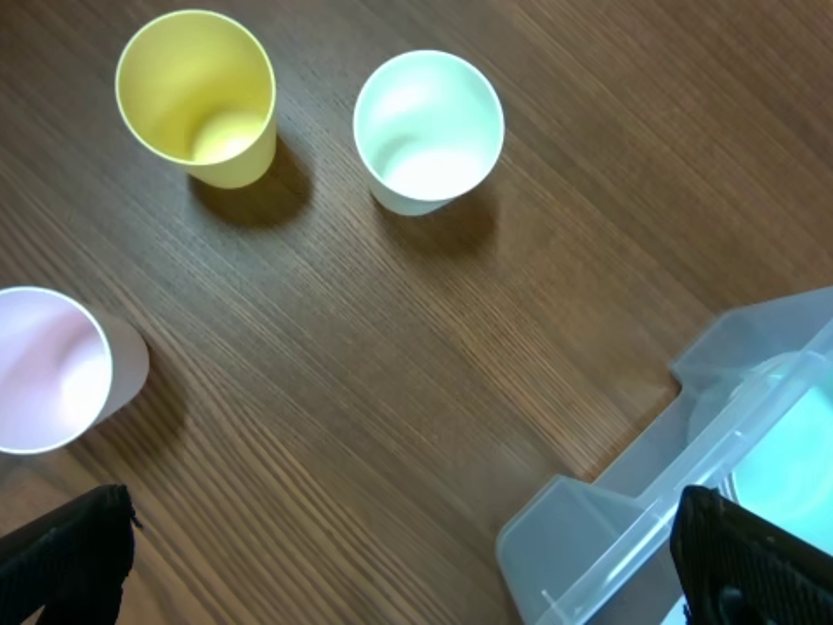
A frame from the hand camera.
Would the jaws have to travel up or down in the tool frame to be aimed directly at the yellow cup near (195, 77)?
Up
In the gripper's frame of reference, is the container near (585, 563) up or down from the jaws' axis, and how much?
Down by 0.137 metres
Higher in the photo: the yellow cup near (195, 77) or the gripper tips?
The yellow cup near (195, 77)
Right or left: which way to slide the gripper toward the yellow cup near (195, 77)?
Left
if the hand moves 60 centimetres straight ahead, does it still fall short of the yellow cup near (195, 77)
No
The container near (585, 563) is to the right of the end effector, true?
Yes
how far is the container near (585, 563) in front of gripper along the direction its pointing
0.104 metres
